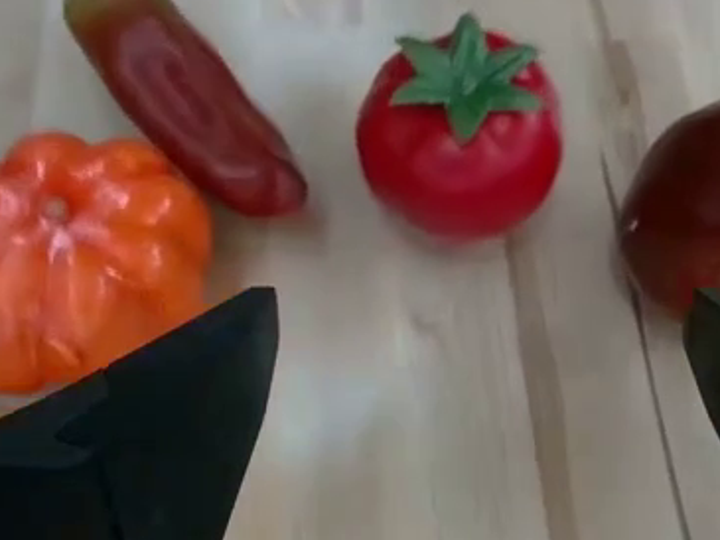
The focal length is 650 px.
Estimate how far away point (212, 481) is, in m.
0.082
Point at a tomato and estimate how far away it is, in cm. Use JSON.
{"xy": [458, 133], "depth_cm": 18.1}
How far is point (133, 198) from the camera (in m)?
0.185
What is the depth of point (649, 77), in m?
0.269
